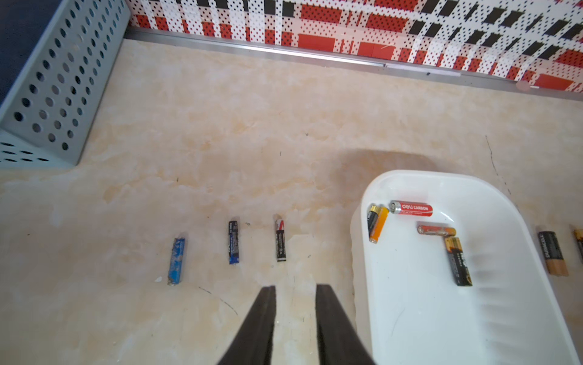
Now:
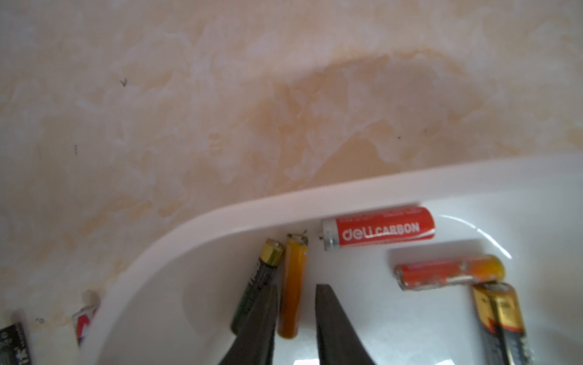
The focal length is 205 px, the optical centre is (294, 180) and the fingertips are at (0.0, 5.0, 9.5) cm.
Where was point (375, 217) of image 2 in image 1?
[412, 203]
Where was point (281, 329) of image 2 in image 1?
[373, 238]
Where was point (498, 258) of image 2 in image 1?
[454, 228]
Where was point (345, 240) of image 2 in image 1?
[403, 208]
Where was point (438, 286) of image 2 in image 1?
[433, 234]
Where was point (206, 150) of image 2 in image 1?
[339, 168]
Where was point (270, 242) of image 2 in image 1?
[374, 205]
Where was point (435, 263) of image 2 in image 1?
[433, 225]
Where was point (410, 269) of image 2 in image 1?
[424, 226]
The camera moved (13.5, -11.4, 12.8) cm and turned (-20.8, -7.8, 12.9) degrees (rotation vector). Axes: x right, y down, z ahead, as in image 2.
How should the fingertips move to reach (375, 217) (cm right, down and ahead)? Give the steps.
Match in image 1: (412, 203)
Lens distortion: small
Without the rotation = (412, 203) rotated by (20.8, 7.8, -12.9) degrees = (454, 91)
Shift in y = 91 - 217 = -126 px
Pixels from centre = 91 - 180 = -89 px
Depth = (focal length × move down - pixels from centre × move ahead) / shift = (205 × (-11.4) - (-89) × 12.8) / (-126) = (-2337 - (-1139.2)) / (-126) = -1197.8 / (-126) = 9.5 cm
Right of the camera = (x - centre x) × depth / focal length = (375 - 294) × 9.5 / 205 = 3.8 cm
Down from the camera = (y - centre y) × depth / focal length = (217 - 180) × 9.5 / 205 = 1.7 cm
Offset = (right, down, depth) - fingertips = (3.8, 1.7, 9.5) - (0.0, 5.0, 9.5) = (3.8, -3.3, 0.0) cm
Would the fingertips close on that exact spot? no
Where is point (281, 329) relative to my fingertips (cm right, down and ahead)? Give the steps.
Match in image 1: (373, 238)
Lens distortion: small
Without the rotation = (373, 238) rotated by (20.8, 7.8, -12.9) degrees = (408, 141)
Shift in y = 141 - 329 = -188 px
Pixels from centre = 141 - 180 = -39 px
Depth = (focal length × move down - pixels from centre × move ahead) / shift = (205 × (-11.4) - (-39) × 12.8) / (-188) = (-2337 - (-499.2)) / (-188) = -1837.8 / (-188) = 9.8 cm
Right of the camera ≈ -0.6 cm
Down from the camera ≈ 6.7 cm
Offset = (right, down, depth) - fingertips = (-0.6, 6.7, 9.8) - (0.0, 5.0, 9.5) = (-0.6, 1.7, 0.3) cm
Would the fingertips close on that exact spot? maybe
